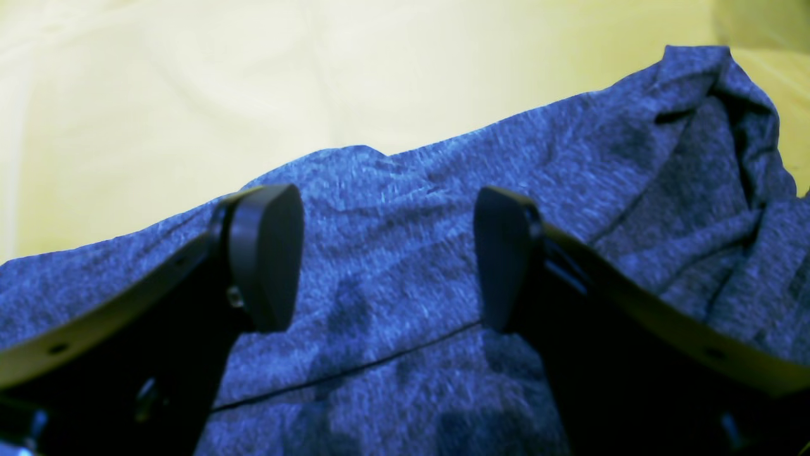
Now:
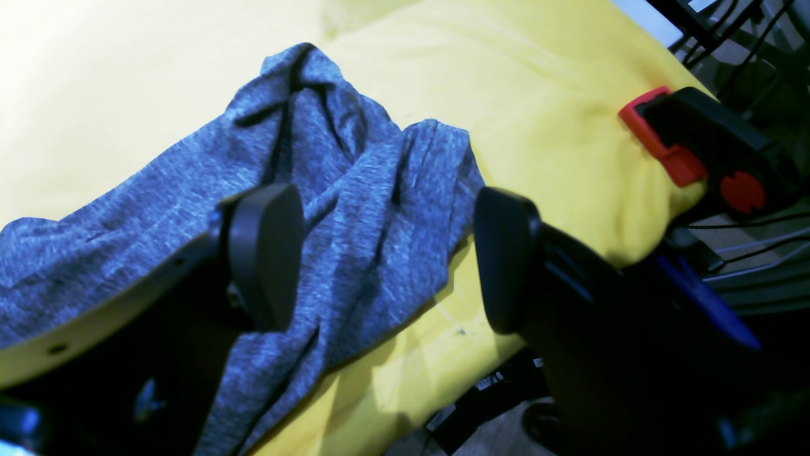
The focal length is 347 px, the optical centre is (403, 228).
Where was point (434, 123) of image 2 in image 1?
out of view
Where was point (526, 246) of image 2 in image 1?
on the gripper
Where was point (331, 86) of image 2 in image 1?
[764, 111]
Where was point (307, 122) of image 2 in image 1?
[708, 137]
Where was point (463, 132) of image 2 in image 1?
out of view
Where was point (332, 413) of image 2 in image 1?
out of view
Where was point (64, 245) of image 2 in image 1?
[403, 185]
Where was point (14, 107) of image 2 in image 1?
[350, 24]
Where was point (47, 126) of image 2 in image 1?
[380, 53]
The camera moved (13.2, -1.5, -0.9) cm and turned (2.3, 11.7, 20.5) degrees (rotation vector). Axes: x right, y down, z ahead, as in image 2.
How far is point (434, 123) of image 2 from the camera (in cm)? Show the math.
In image 1: out of view, so can't triangulate
Estimated depth ≈ 18.4 cm
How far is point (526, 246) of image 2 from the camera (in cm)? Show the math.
In image 1: it moves with the camera, so can't triangulate
Estimated depth ≈ 7.8 cm
